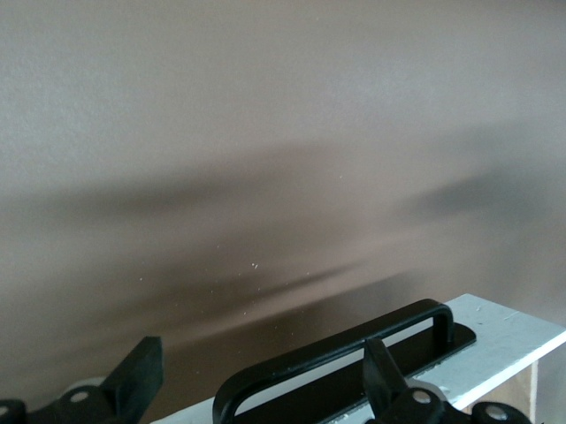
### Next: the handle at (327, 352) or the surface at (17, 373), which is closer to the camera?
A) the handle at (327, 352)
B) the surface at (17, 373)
A

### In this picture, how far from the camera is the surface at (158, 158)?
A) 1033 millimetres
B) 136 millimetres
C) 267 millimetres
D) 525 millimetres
C

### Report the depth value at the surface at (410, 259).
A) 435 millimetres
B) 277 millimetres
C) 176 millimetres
A

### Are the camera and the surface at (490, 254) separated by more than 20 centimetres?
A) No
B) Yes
B

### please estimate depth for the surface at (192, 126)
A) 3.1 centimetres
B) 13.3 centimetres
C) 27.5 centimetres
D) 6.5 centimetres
C

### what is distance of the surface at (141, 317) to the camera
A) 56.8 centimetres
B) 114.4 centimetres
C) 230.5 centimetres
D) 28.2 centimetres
D

